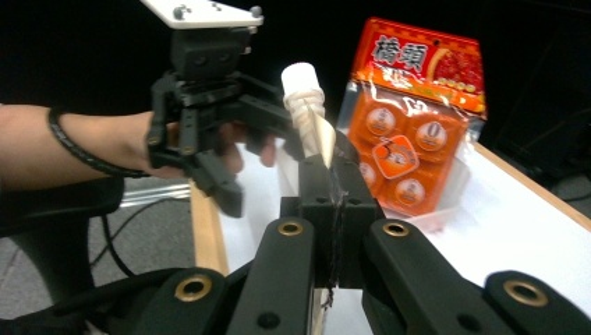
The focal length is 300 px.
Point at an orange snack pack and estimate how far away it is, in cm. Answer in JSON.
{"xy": [413, 103], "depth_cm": 40.0}
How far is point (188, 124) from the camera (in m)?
0.199
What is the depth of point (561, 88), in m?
1.260
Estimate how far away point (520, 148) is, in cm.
143.6
